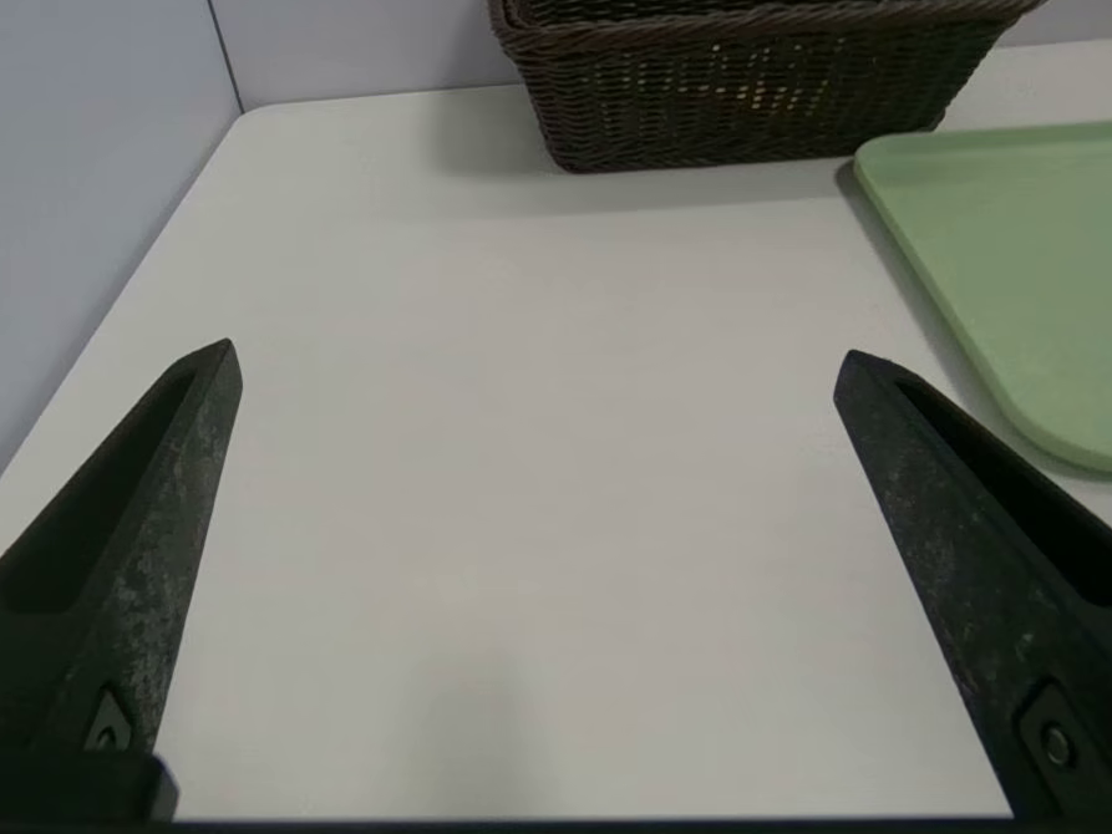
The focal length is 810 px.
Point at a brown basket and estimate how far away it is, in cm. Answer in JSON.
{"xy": [765, 51], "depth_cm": 42.5}
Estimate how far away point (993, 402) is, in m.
0.33
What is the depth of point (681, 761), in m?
0.23
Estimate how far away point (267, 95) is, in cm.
65.4
